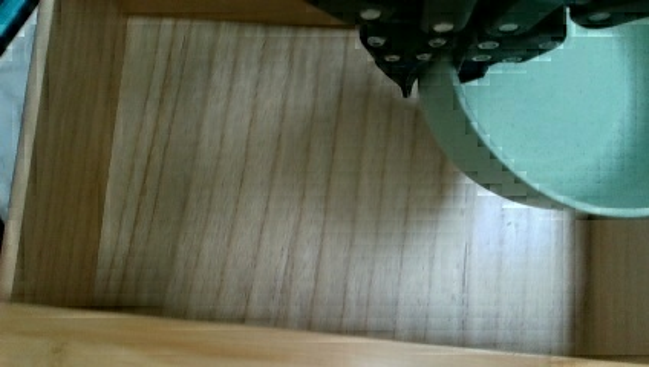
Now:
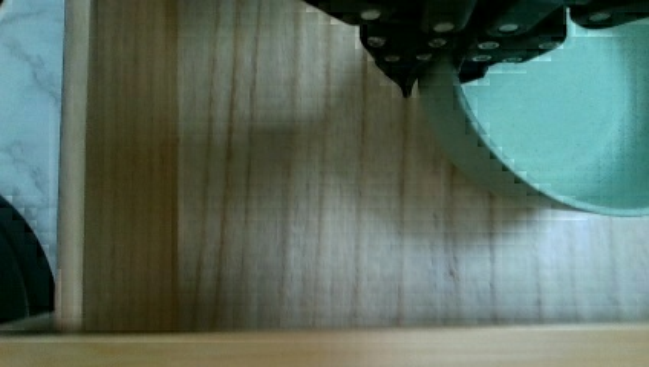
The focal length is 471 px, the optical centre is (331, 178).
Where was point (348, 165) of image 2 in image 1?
[225, 208]
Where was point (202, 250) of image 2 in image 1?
[115, 256]
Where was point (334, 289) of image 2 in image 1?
[202, 294]
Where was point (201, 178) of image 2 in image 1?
[120, 205]
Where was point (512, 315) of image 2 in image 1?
[321, 327]
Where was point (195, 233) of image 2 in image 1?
[111, 243]
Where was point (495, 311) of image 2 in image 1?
[310, 322]
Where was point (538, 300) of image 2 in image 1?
[341, 318]
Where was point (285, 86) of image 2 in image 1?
[190, 146]
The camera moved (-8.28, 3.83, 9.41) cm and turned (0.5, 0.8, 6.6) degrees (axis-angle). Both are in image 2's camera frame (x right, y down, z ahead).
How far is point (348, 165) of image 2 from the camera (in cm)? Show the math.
Match in image 1: (225, 208)
Lens distortion: small
With the camera's turn undone = (225, 208) rotated by (-0.5, -0.8, -6.6) degrees = (222, 225)
Disparity in x = 222 - 348 = -126 px
Pixels from centre = 222 - 331 = -109 px
Depth = (focal length * move right - pixels from centre * move ahead) / disparity = (471 * (-8.28) - (-109) * 9.41) / (-126) = (-3899.88 - (-1025.69)) / (-126) = -2874.19 / (-126) = 22.8 cm
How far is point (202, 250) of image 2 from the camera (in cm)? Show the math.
Match in image 1: (115, 256)
Lens distortion: small
With the camera's turn undone = (115, 256) rotated by (-0.5, -0.8, -6.6) degrees = (117, 286)
Disparity in x = 117 - 202 = -85 px
Pixels from centre = 117 - 331 = -214 px
Depth = (focal length * move right - pixels from centre * move ahead) / disparity = (471 * (-8.28) - (-214) * 9.41) / (-85) = (-3899.88 - (-2013.74)) / (-85) = -1886.14 / (-85) = 22.2 cm
